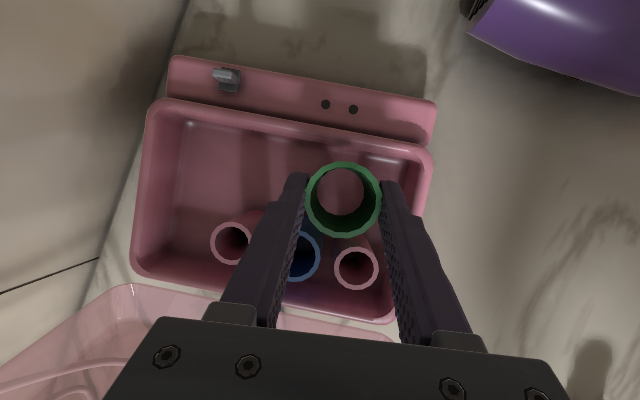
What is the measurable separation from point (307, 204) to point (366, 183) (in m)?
0.045

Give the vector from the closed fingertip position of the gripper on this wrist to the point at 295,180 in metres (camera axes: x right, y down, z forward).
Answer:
(-0.026, -0.004, -0.016)

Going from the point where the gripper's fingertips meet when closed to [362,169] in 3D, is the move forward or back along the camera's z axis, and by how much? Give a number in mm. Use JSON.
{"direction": "back", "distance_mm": 19}

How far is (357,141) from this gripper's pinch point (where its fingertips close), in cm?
4.5

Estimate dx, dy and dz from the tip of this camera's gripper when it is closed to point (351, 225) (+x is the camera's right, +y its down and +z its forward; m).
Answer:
(0.005, 0.020, -0.001)

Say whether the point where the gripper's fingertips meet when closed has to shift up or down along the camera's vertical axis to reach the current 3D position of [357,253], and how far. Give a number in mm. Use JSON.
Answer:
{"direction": "down", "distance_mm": 50}

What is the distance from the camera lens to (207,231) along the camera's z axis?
9.76 inches

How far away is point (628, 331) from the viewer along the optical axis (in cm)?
25.9

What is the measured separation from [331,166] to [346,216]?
2.45 inches

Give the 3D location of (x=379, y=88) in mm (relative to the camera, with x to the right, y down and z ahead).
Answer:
(51, -95, 250)

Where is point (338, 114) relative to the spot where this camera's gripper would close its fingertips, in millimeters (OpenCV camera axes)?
(0, -55, 42)

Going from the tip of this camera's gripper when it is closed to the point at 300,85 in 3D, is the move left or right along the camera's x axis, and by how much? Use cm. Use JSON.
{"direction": "left", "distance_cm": 2.7}

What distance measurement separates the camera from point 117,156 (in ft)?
0.825

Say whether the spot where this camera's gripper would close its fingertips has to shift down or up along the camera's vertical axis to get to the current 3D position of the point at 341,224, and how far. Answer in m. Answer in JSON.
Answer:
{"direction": "down", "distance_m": 0.020}

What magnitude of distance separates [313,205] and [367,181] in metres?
0.034

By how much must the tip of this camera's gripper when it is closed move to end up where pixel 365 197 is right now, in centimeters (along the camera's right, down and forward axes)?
(1.8, 0.4, 3.0)

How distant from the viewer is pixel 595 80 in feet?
0.682

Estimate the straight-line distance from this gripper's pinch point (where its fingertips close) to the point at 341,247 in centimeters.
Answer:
4.8

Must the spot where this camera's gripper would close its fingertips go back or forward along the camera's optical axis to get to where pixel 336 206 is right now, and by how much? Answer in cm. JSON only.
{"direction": "forward", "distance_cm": 7.3}

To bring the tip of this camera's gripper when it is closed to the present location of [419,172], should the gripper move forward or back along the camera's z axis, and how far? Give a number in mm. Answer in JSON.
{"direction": "forward", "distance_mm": 32}
